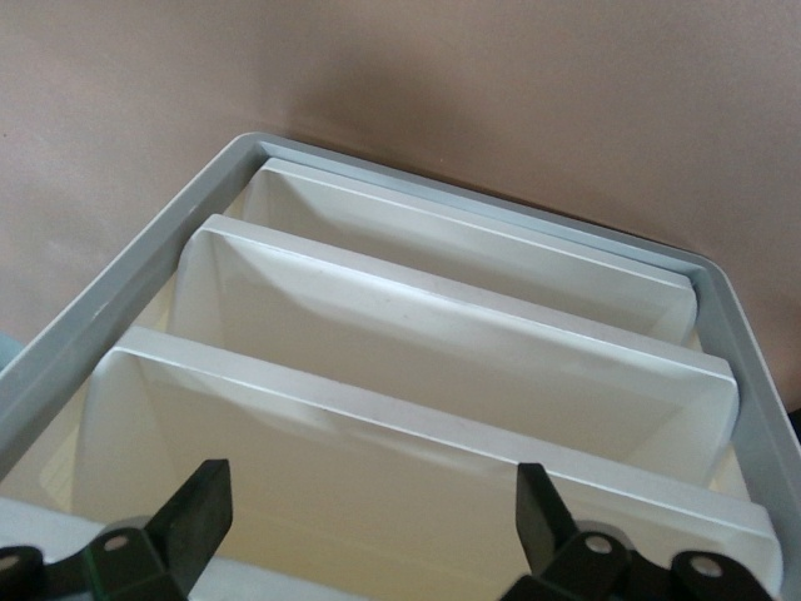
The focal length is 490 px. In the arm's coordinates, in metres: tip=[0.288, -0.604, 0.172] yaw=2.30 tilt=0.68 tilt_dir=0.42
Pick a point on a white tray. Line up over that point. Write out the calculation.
White tray: pixel (304, 200)
Spot straight below the gripper: (387, 442)
Offset right in the picture ≈ -0.083 m
Offset up in the picture ≈ 0.017 m
Picture right, in the arm's axes = (cos(yaw), sin(yaw)) = (cos(2.30), sin(2.30)) = (-0.666, 0.746)
Picture up, in the arm's axes = (-sin(yaw), cos(yaw)) = (-0.746, -0.666)
Move = offset right · picture right + offset up · picture up = -0.083 · (-0.666, 0.746) + 0.017 · (-0.746, -0.666) = (0.043, -0.073) m
Goal = tip + move = (0.288, -0.604) + (0.043, -0.073) = (0.331, -0.677) m
Distance to move = √(0.043² + (-0.073)²) = 0.085 m
Lined up already (within 0.02 m)? 0.085 ≥ 0.02, so no
